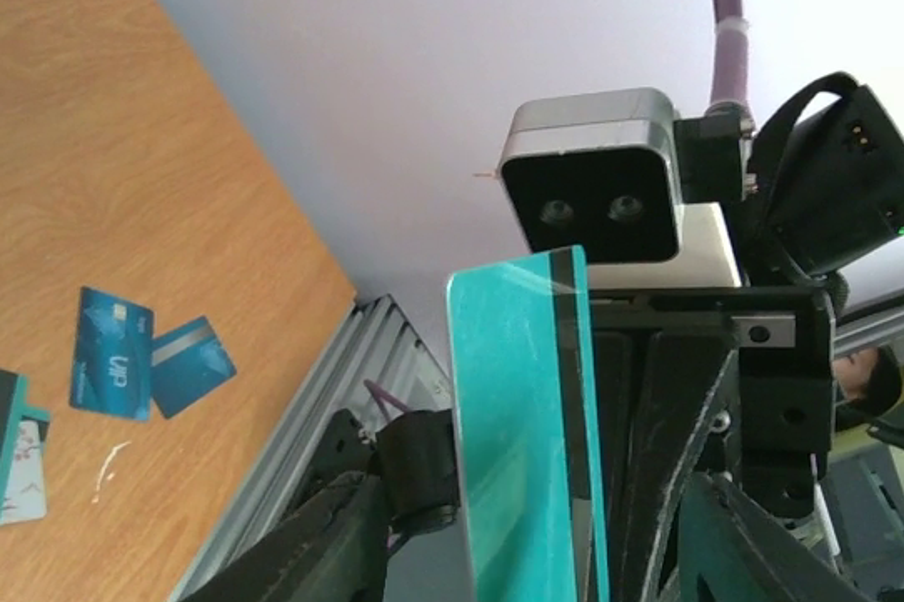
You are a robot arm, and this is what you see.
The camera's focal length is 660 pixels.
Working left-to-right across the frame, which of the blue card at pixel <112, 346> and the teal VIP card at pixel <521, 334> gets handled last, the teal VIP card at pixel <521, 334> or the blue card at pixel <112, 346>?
the teal VIP card

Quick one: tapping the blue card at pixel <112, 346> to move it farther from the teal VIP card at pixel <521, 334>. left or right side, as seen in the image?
right

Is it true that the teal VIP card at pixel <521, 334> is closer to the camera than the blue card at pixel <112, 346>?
yes

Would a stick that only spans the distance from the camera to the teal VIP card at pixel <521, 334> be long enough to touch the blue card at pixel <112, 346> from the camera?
no

